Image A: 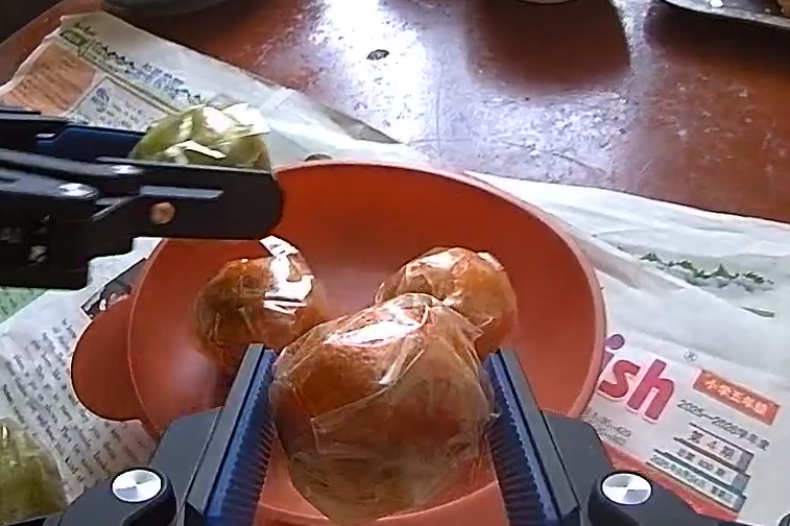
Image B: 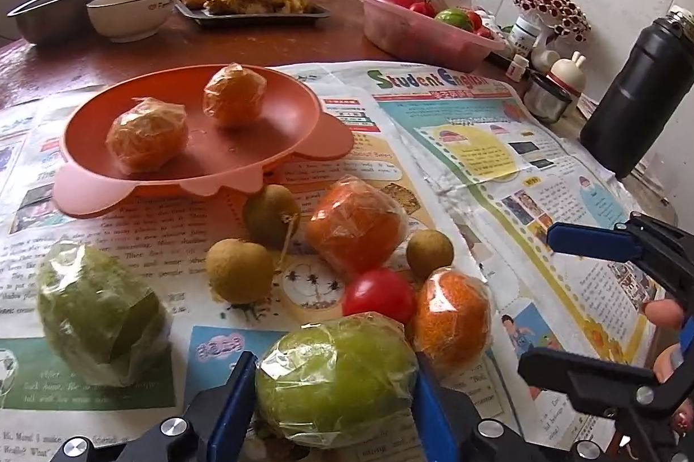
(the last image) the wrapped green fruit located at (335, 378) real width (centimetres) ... 5.0
